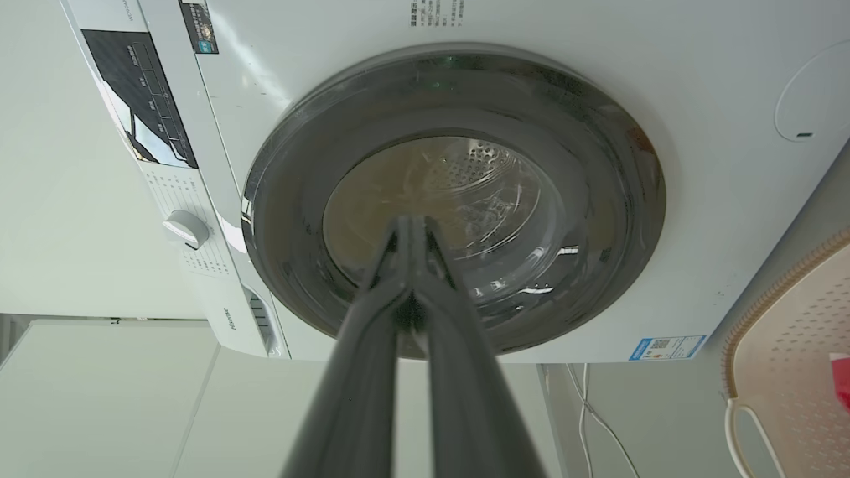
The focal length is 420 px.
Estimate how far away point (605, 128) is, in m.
0.393
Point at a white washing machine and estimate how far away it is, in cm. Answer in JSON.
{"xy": [582, 88], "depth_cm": 36.5}
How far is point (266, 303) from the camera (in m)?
0.630
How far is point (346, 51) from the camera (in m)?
0.386
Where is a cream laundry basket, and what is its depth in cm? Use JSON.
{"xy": [813, 319], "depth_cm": 43.0}
